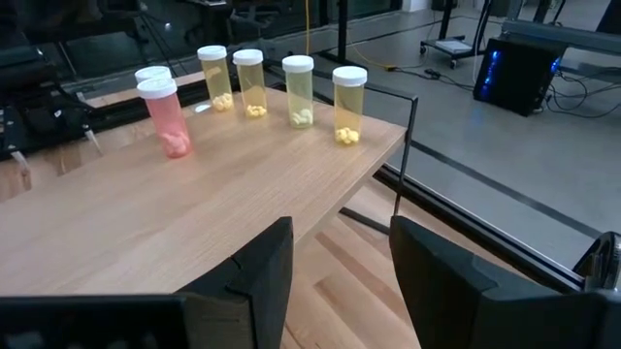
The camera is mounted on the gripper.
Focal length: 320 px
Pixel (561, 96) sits 274 centimeters from the camera.
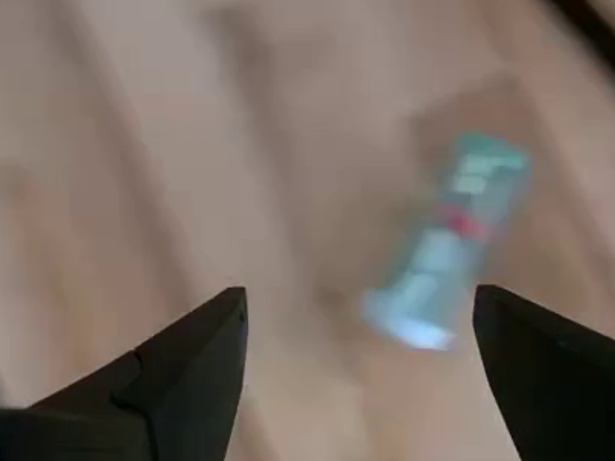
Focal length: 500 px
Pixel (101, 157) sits 18 centimeters from the camera.
